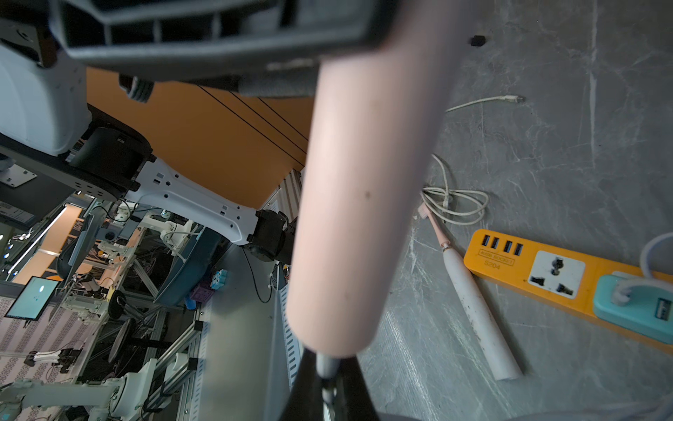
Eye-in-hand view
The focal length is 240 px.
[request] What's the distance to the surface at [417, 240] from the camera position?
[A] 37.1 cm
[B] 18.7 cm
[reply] A
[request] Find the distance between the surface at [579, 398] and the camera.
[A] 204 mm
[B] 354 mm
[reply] A
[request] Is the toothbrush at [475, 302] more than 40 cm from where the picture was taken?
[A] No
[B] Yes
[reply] A
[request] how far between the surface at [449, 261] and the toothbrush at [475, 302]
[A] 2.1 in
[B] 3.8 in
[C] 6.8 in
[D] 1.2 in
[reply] A
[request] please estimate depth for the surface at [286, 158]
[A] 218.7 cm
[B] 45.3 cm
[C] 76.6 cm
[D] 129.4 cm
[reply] C
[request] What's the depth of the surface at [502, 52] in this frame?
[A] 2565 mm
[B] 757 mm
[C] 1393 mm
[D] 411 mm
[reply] D
